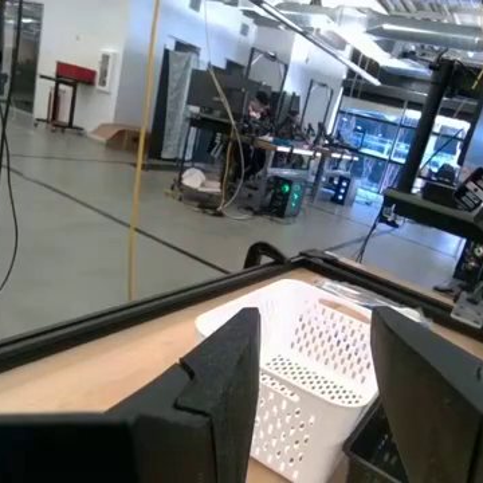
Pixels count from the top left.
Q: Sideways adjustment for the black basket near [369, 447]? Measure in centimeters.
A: right: 6.4 cm
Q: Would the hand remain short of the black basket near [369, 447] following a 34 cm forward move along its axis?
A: no
